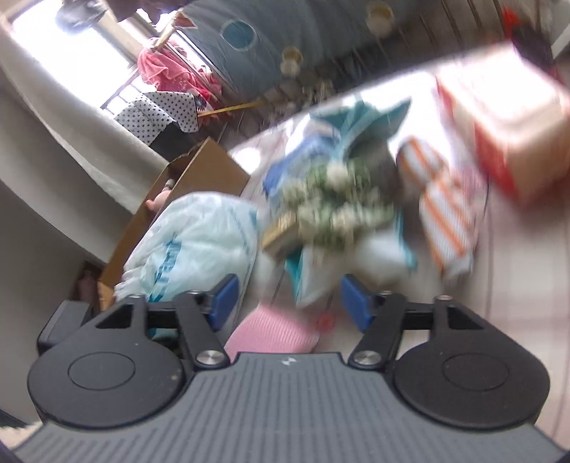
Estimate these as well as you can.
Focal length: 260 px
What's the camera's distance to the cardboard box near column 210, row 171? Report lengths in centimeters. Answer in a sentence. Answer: That's 48.1cm.
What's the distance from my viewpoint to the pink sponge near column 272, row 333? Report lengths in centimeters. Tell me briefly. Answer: Around 22.5cm.
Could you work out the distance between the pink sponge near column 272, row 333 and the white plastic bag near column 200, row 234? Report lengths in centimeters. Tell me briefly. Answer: About 14.2cm, straight-line.
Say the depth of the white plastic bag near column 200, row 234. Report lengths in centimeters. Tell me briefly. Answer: Close to 29.8cm.
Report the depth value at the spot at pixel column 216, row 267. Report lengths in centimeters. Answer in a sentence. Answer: It's 27.4cm away.
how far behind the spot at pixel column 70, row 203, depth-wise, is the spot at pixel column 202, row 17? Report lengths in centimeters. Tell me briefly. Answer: Looks like 41.0cm.
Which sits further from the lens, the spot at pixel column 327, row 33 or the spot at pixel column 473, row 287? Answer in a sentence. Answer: My answer is the spot at pixel column 327, row 33.
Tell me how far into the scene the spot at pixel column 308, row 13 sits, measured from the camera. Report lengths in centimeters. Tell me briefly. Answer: Roughly 108.1cm.
